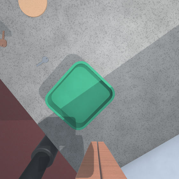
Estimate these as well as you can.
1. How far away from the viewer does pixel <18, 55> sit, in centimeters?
41.9cm
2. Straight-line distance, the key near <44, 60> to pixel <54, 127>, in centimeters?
25.0cm
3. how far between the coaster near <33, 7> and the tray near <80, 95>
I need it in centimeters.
33.0cm
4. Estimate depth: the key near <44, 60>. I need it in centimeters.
41.6cm
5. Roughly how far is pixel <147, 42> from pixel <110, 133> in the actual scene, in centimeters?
34.8cm
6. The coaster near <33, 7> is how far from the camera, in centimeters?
38.8cm
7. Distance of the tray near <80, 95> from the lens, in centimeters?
43.1cm
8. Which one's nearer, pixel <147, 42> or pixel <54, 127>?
pixel <147, 42>
